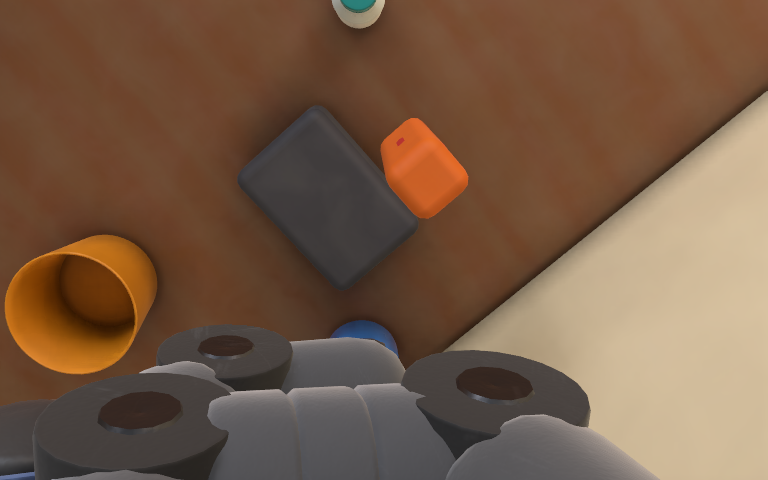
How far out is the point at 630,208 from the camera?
60.9 centimetres

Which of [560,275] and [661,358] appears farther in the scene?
[560,275]

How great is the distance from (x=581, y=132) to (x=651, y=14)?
0.358 ft

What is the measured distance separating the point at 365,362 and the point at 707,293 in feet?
1.21

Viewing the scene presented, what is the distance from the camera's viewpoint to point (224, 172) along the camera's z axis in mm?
601

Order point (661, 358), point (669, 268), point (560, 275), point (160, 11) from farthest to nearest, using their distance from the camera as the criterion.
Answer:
1. point (560, 275)
2. point (160, 11)
3. point (669, 268)
4. point (661, 358)

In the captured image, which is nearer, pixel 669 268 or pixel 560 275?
pixel 669 268

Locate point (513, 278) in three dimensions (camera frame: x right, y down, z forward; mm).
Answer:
(116, 35, 633)

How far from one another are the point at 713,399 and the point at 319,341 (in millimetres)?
300

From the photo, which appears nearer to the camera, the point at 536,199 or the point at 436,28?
the point at 436,28

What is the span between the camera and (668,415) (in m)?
0.38

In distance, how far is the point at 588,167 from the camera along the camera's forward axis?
610 millimetres

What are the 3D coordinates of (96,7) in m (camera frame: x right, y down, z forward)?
(-0.230, -0.186, 0.564)

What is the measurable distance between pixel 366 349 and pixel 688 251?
0.42 meters

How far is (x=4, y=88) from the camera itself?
57.8 centimetres

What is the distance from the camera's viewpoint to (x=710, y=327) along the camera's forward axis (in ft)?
1.35

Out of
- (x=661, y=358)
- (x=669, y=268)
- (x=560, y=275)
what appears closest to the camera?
(x=661, y=358)

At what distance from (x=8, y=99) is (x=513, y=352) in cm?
46.0

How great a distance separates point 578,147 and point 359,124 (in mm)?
189

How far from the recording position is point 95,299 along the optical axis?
0.62 m

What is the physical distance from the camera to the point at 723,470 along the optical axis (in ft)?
1.06

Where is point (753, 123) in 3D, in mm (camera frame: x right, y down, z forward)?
(300, -95, 571)

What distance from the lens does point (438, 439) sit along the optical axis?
0.08m
